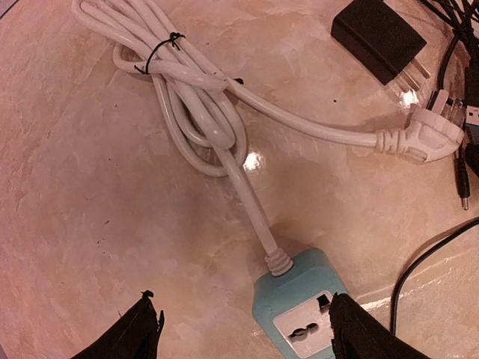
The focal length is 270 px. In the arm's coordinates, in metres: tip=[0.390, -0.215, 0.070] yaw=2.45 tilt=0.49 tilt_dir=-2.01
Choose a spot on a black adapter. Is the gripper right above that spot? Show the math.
Black adapter: pixel (381, 37)
Spot straight below the gripper: (256, 265)
Gap right in the picture ≈ 0.076 m
Gap up in the picture ≈ 0.128 m
Picture right, in the arm's axes = (cos(yaw), sin(yaw)) = (cos(2.45), sin(2.45)) = (-0.770, 0.638)
Picture up, in the arm's axes = (-sin(yaw), cos(yaw)) = (-0.638, -0.770)
Move = gap right × picture right + gap up × picture up = 0.076 × (-0.770, 0.638) + 0.128 × (-0.638, -0.770) = (-0.140, -0.050) m
Goal = tip + move = (0.390, -0.215) + (-0.140, -0.050) = (0.250, -0.265) m
Length of the move = √((-0.140)² + (-0.050)²) = 0.149 m
Lined up (within 0.02 m)? 0.149 ≥ 0.02, so no
